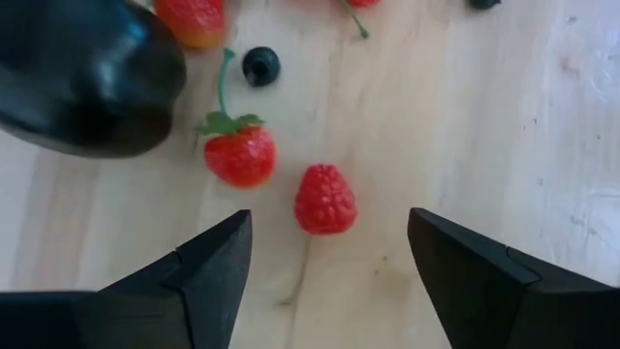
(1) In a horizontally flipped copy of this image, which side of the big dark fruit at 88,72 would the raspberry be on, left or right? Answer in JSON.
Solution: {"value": "left"}
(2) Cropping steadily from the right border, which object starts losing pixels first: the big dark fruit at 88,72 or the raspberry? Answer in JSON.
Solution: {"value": "the raspberry"}
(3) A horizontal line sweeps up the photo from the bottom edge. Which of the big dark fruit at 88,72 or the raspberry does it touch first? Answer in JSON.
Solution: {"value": "the raspberry"}
